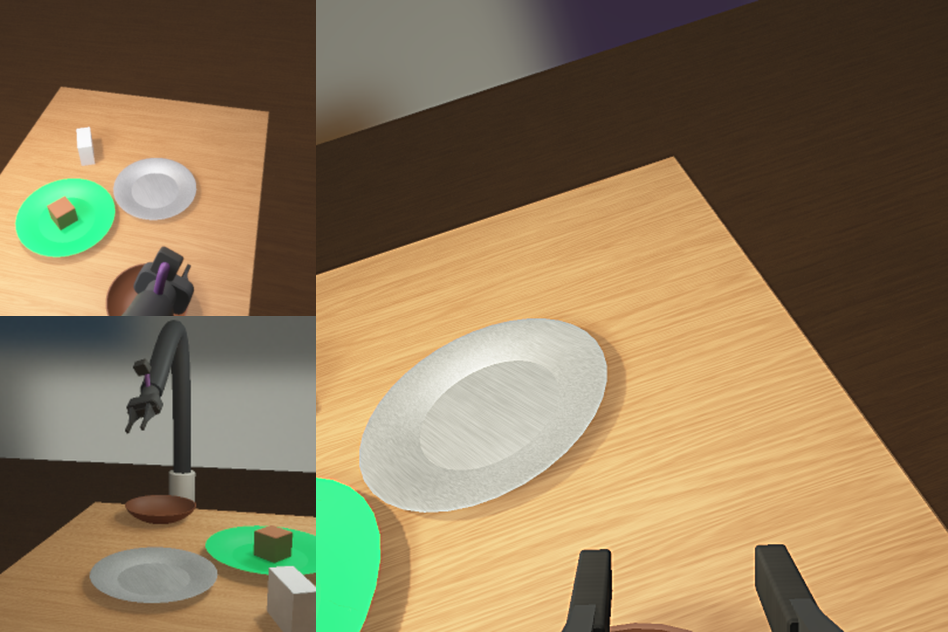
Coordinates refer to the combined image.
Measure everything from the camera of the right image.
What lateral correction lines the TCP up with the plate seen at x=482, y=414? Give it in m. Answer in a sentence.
My estimate is 0.147 meters to the left.
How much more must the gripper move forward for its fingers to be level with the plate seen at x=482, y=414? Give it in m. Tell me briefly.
0.395 meters from the fingertips.
